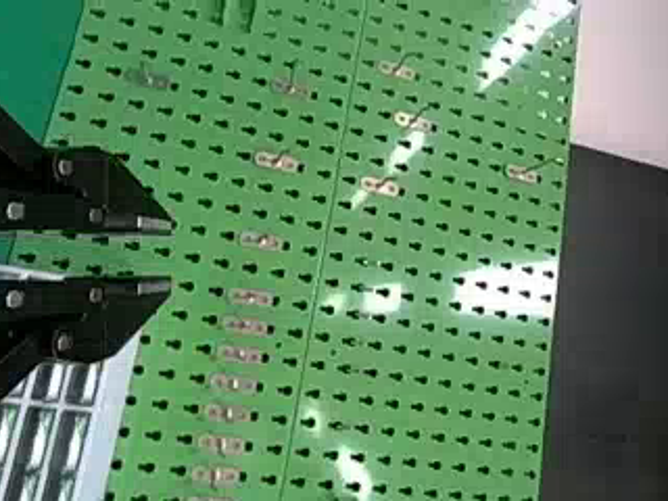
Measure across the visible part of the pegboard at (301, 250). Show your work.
True size ≈ 100.0 cm
Edges: (17, 250), (558, 250)
Size in pixels = 558 - 17 = 541 px
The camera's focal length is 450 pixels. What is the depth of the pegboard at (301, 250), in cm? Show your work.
Distance = focal length × true size / size in pixels = 450 × 100.0 / 541 = 83.2 cm
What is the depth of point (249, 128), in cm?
84.7
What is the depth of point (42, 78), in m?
0.71
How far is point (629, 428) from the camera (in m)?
1.01
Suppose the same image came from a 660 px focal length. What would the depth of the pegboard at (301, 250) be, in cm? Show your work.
Distance = focal length × true size / size in pixels = 660 × 100.0 / 541 = 122.0 cm
